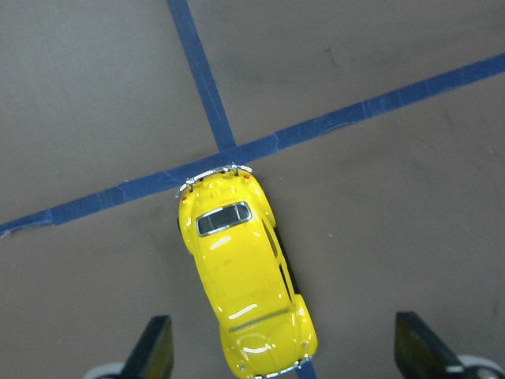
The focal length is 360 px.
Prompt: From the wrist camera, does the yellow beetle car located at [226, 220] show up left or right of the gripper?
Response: Left

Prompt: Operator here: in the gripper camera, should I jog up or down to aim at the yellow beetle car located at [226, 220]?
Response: Up

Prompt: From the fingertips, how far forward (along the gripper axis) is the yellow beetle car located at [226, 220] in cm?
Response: Approx. 1.6 cm

